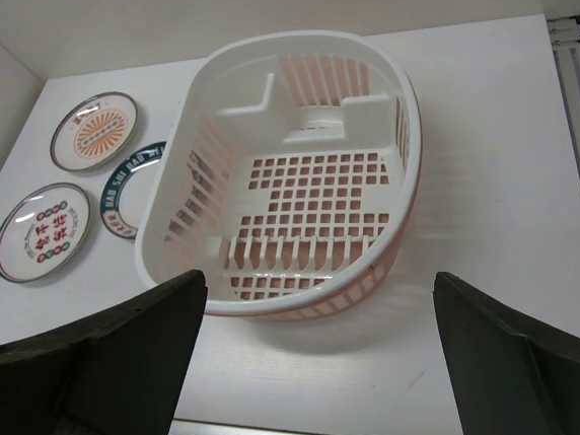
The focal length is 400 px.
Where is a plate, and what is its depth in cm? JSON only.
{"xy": [95, 130], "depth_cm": 82.0}
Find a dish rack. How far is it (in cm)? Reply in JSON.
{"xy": [282, 196], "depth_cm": 63.8}
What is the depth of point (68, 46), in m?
0.852
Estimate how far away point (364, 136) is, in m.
0.618
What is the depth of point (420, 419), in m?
0.472
